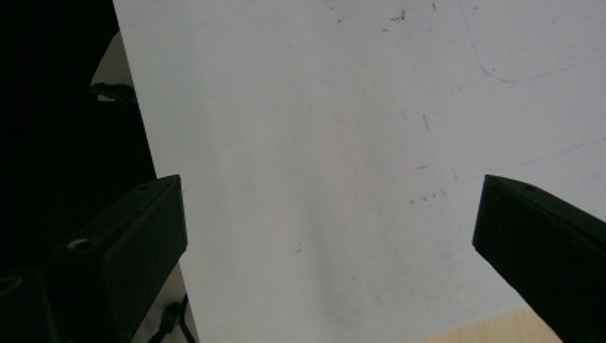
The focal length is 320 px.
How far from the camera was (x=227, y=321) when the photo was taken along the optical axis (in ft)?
0.871

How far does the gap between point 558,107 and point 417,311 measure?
224mm

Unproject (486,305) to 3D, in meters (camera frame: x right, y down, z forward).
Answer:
(0.160, 0.117, 0.278)

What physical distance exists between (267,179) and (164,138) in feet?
0.307

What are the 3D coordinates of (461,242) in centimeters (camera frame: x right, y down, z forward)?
(13.9, 6.2, 27.9)

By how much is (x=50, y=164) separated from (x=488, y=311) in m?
0.480

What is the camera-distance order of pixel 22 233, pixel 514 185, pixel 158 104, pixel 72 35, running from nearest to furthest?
pixel 514 185 → pixel 158 104 → pixel 22 233 → pixel 72 35

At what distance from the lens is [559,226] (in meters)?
0.069

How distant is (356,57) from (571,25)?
0.668 feet

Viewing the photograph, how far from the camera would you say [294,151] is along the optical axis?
27.4 centimetres

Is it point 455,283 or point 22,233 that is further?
point 22,233

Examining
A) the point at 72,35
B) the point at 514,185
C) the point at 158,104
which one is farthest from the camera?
the point at 72,35

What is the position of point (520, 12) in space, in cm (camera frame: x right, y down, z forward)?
(19.9, -14.6, 29.1)

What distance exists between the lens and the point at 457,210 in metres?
0.280

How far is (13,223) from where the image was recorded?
34.9 cm

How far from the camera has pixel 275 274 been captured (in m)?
0.269

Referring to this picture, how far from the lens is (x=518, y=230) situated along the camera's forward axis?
8.1 cm

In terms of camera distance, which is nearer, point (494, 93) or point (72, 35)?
point (494, 93)

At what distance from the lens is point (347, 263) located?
0.895 ft

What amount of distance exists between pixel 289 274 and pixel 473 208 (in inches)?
6.75

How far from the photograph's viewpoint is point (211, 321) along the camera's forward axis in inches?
10.42

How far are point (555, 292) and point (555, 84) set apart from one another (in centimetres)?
30.0

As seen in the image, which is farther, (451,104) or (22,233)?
(22,233)
